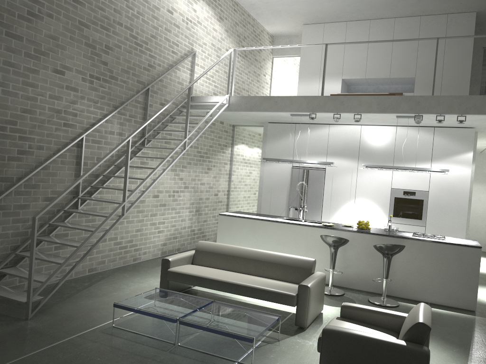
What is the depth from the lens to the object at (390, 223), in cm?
730.8
